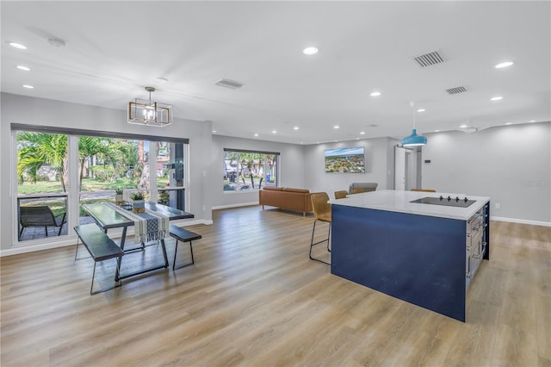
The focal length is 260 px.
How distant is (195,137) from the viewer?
595cm

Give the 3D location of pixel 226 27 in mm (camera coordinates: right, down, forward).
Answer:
(-398, -1278, 2137)

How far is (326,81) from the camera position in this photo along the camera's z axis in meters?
3.36

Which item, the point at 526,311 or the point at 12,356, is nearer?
the point at 12,356

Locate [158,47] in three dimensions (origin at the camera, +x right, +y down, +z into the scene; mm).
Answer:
(-1111, -1291, 2488)

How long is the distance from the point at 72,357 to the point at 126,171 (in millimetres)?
4112

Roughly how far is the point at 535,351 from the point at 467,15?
8.13ft

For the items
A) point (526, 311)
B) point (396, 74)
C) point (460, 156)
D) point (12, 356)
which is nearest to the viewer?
point (12, 356)

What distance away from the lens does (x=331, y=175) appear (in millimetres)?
10094

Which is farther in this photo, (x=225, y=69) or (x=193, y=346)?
(x=225, y=69)

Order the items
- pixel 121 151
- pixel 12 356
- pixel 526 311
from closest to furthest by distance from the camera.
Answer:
pixel 12 356 < pixel 526 311 < pixel 121 151

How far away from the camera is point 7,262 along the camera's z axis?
3598 mm

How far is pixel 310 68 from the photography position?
2.95 m

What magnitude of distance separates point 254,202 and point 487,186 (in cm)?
688

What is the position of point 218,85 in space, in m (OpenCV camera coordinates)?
(-0.78, -1.33, 3.55)

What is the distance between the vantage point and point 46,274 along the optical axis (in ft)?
10.4

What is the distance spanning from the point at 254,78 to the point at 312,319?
2.77m

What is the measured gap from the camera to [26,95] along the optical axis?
3961 millimetres

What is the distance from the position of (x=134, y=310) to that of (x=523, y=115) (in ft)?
23.5

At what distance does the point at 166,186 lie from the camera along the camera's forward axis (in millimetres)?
5805

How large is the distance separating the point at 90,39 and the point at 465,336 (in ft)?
13.0

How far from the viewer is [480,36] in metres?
2.23
